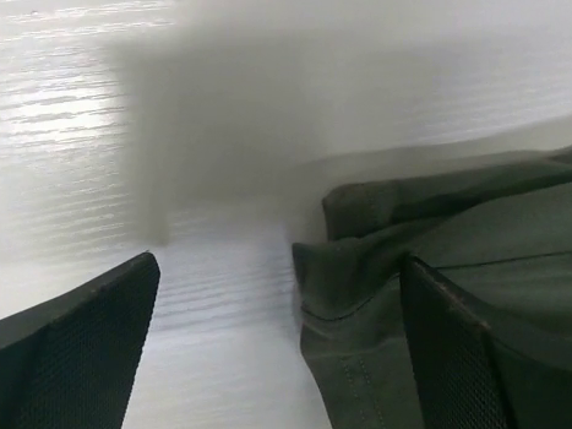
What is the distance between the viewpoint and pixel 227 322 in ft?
0.56

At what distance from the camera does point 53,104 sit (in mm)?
137

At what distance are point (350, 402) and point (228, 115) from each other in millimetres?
104

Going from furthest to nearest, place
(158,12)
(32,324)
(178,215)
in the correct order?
(178,215)
(158,12)
(32,324)

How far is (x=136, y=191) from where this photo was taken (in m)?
0.15

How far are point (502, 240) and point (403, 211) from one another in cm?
3.2

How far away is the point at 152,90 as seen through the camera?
5.42 inches

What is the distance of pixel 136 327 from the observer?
0.13 metres

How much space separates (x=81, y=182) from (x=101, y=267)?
0.097ft

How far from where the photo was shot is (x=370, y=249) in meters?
0.14

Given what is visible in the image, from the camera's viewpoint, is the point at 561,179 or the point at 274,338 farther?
the point at 274,338

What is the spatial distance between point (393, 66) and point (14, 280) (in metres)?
0.14

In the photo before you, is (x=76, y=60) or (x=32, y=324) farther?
(x=76, y=60)

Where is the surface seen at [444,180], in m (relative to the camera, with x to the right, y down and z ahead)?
(0.049, -0.010, 0.148)

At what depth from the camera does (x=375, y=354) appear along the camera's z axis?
0.16 meters

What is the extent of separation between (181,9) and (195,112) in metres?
0.03

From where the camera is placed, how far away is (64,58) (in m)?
0.13

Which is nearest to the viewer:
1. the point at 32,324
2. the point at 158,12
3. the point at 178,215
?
the point at 32,324

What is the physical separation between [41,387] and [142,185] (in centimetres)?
7.6

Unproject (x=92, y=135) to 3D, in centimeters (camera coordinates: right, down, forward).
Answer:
(-5.7, -2.3, 14.1)

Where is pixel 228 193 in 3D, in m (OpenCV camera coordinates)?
(-0.018, -0.007, 0.151)

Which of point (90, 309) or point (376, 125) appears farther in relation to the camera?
point (376, 125)

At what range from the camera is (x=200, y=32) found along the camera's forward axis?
0.13m
